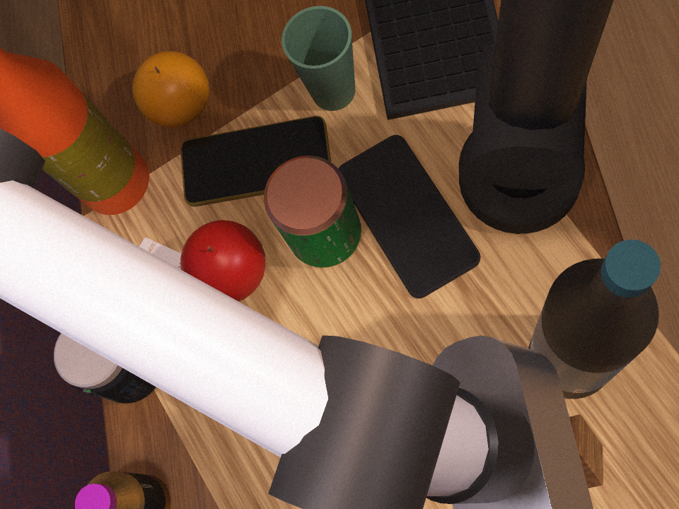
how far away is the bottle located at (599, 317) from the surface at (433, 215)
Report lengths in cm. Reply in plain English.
Measured in 3D, the distance from the surface at (433, 215) to the bottle located at (599, 317) is 29.4 cm.
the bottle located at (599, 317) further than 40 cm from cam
Yep.
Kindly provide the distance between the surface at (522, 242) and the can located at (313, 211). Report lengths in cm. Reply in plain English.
The estimated distance from the can located at (313, 211) to the surface at (522, 242) is 21.3 cm.
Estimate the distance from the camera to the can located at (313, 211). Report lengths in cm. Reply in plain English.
Along the camera's viewing axis, the can located at (313, 211) is 71.4 cm out.
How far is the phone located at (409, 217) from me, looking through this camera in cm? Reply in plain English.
The z-distance from the camera to the phone located at (409, 217) is 80.8 cm.
